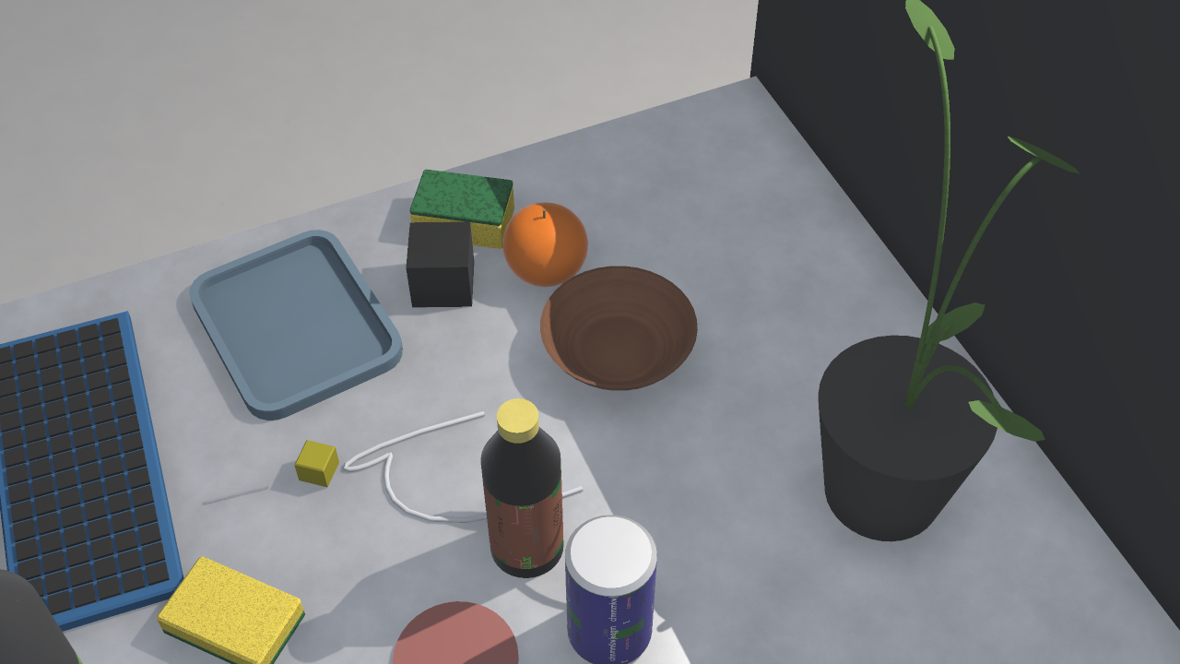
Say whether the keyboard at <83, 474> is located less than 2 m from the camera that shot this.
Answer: Yes.
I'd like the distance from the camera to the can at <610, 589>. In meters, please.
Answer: 0.99 m from the camera.
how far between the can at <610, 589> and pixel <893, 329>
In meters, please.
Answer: Close to 0.44 m.
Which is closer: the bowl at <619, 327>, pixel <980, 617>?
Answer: The closer one is pixel <980, 617>.
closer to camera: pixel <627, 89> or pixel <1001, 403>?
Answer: Pixel <1001, 403>, by the look of it.
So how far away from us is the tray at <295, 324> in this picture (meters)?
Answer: Maybe 1.30 m.
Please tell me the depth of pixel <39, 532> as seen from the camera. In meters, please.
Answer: About 1.14 m from the camera.
